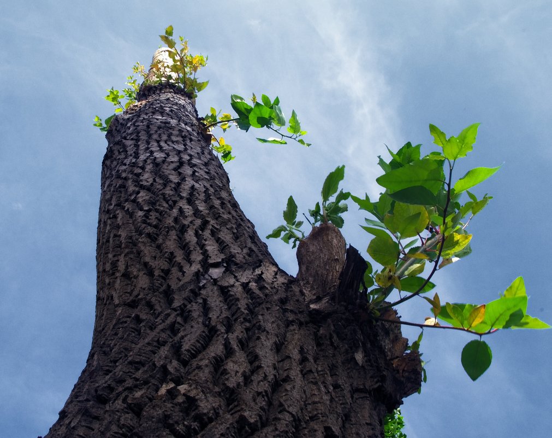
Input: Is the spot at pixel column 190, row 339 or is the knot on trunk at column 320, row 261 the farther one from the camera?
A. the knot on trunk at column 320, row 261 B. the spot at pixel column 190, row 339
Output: A.
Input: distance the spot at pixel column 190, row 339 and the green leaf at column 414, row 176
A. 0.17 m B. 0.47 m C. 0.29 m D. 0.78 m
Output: B.
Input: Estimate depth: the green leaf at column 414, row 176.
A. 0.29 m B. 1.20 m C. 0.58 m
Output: B.
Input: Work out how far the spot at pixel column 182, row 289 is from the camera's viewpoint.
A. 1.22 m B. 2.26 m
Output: A.
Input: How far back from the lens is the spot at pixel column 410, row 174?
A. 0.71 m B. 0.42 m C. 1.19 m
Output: C.
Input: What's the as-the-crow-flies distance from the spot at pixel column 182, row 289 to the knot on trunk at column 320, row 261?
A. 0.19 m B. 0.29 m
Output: B.
